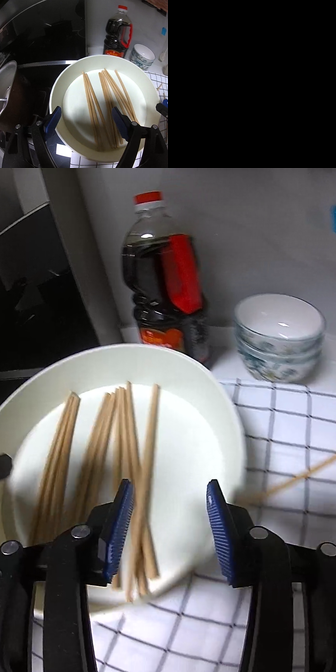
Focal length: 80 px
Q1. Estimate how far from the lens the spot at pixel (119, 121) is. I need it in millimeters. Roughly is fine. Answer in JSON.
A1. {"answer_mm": 82}

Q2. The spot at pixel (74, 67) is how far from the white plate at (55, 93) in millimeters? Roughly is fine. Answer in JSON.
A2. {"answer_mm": 95}

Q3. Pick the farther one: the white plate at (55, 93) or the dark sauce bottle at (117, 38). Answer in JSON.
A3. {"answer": "dark sauce bottle"}

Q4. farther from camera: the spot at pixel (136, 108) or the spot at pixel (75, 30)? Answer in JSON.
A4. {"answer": "spot at pixel (75, 30)"}

